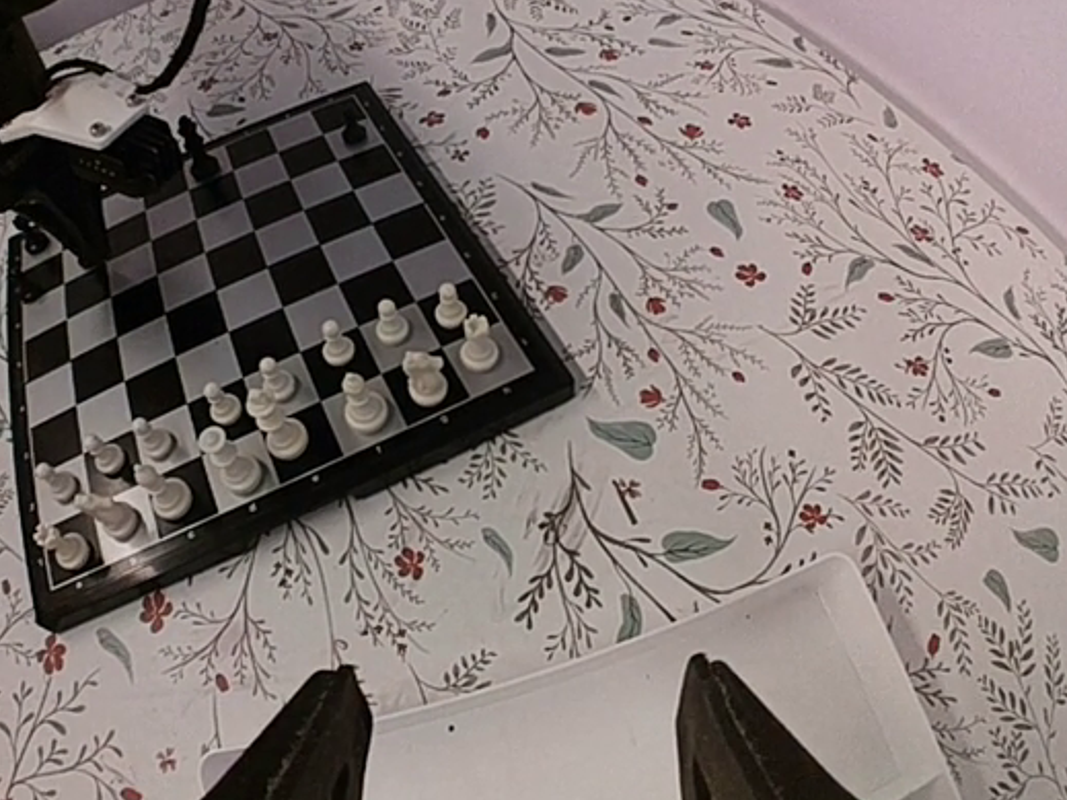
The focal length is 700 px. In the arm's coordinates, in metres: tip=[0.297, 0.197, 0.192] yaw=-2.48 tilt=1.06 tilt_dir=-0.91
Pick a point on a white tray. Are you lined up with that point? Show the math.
White tray: pixel (562, 751)
Where the gripper would land if it went straight down: (526, 746)
Gap right in the picture ~ 0.014 m
Gap up in the picture ~ -0.003 m
Picture right, in the arm's axes = (cos(yaw), sin(yaw)) = (cos(-2.48), sin(-2.48)) = (-0.789, -0.614)
Picture up, in the arm's axes = (-sin(yaw), cos(yaw)) = (0.614, -0.789)
Move = gap right * picture right + gap up * picture up = 0.014 * (-0.789, -0.614) + (-0.003) * (0.614, -0.789) = (-0.013, -0.006) m
Goal = tip + move = (0.297, 0.197) + (-0.013, -0.006) = (0.284, 0.191) m
Length of the move = sqrt((-0.013)**2 + (-0.006)**2) = 0.014 m
Lined up (within 0.02 m)? 0.014 < 0.02, so yes
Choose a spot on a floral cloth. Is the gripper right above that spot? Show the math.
Floral cloth: pixel (837, 354)
Where the gripper would land if it went straight down: (526, 746)
Gap right in the picture ~ 0.170 m
Gap up in the picture ~ 0.177 m
Picture right, in the arm's axes = (cos(yaw), sin(yaw)) = (cos(-2.48), sin(-2.48)) = (-0.789, -0.614)
Picture up, in the arm's axes = (-sin(yaw), cos(yaw)) = (0.614, -0.789)
Move = gap right * picture right + gap up * picture up = 0.170 * (-0.789, -0.614) + 0.177 * (0.614, -0.789) = (-0.025, -0.244) m
Goal = tip + move = (0.297, 0.197) + (-0.025, -0.244) = (0.272, -0.047) m
Length of the move = sqrt((-0.025)**2 + (-0.244)**2) = 0.245 m
Lined up (within 0.02 m)? 0.245 >= 0.02, so no
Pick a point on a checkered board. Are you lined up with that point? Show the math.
Checkered board: pixel (225, 274)
Where the gripper would land if it went straight down: (526, 746)
Gap right in the picture ~ -0.159 m
Gap up in the picture ~ 0.234 m
Picture right, in the arm's axes = (cos(yaw), sin(yaw)) = (cos(-2.48), sin(-2.48)) = (-0.789, -0.614)
Picture up, in the arm's axes = (-sin(yaw), cos(yaw)) = (0.614, -0.789)
Move = gap right * picture right + gap up * picture up = -0.159 * (-0.789, -0.614) + 0.234 * (0.614, -0.789) = (0.269, -0.087) m
Goal = tip + move = (0.297, 0.197) + (0.269, -0.087) = (0.566, 0.110) m
Length of the move = sqrt(0.269**2 + (-0.087)**2) = 0.283 m
Lined up (within 0.02 m)? 0.283 >= 0.02, so no
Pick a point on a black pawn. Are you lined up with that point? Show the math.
Black pawn: pixel (206, 169)
Where the gripper would land if it went straight down: (526, 746)
Gap right in the picture ~ -0.194 m
Gap up in the picture ~ 0.322 m
Picture right, in the arm's axes = (cos(yaw), sin(yaw)) = (cos(-2.48), sin(-2.48)) = (-0.789, -0.614)
Picture up, in the arm's axes = (-sin(yaw), cos(yaw)) = (0.614, -0.789)
Move = gap right * picture right + gap up * picture up = -0.194 * (-0.789, -0.614) + 0.322 * (0.614, -0.789) = (0.351, -0.135) m
Goal = tip + move = (0.297, 0.197) + (0.351, -0.135) = (0.648, 0.062) m
Length of the move = sqrt(0.351**2 + (-0.135)**2) = 0.376 m
Lined up (within 0.02 m)? 0.376 >= 0.02, so no
